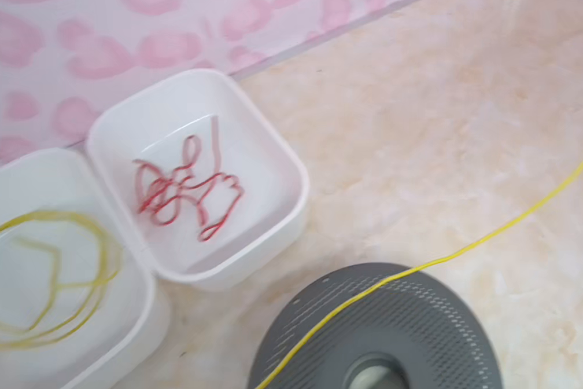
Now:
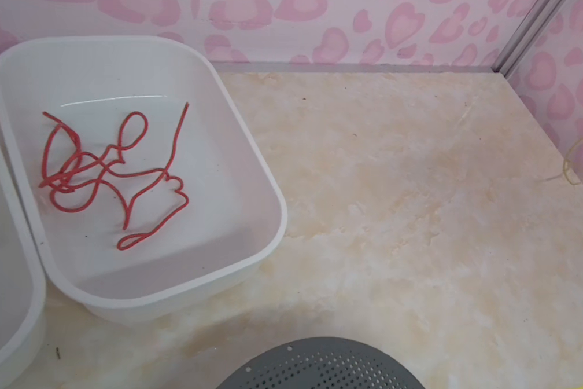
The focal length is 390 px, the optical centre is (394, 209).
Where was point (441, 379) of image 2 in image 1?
[486, 279]
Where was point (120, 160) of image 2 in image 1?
[189, 176]
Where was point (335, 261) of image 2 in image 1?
[371, 203]
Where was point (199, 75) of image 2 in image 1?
[222, 88]
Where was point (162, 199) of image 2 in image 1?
[224, 196]
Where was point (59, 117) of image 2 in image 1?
[144, 159]
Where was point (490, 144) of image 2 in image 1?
[517, 39]
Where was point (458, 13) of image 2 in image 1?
out of view
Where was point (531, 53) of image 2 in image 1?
out of view
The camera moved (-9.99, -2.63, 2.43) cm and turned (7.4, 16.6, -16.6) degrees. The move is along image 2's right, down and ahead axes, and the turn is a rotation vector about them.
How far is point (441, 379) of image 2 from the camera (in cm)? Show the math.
Match in image 1: (486, 279)
Lens distortion: small, but non-square pixels can throw off triangulation
Estimated depth ~ 38.8 cm
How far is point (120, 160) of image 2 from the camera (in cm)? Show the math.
Match in image 1: (189, 176)
Lens distortion: small
Corrected for the turn = (189, 176) rotated by (-7.4, -16.6, 16.6) degrees = (36, 136)
Disparity in x = 36 - 120 = -84 px
Pixels from centre = 36 - 394 = -358 px
Depth = (focal length * move right - pixels from centre * move ahead) / disparity = (390 * (-9.99) - (-358) * 2.43) / (-84) = (-3896.1 - (-869.94)) / (-84) = -3026.16 / (-84) = 36.0 cm
